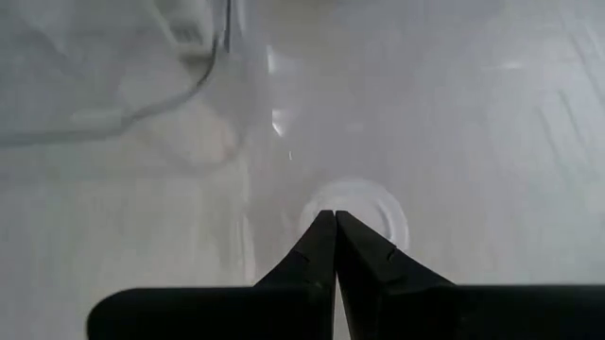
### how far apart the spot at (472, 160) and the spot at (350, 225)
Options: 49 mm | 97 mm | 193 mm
193 mm

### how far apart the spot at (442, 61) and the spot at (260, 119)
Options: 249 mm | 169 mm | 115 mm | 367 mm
169 mm

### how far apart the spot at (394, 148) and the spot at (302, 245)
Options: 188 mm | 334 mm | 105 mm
188 mm

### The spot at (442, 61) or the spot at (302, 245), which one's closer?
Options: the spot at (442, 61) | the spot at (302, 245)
the spot at (302, 245)

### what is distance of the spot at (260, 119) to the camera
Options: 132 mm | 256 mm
256 mm

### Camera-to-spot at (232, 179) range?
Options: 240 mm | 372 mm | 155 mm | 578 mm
240 mm

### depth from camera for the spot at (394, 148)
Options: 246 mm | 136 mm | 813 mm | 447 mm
246 mm

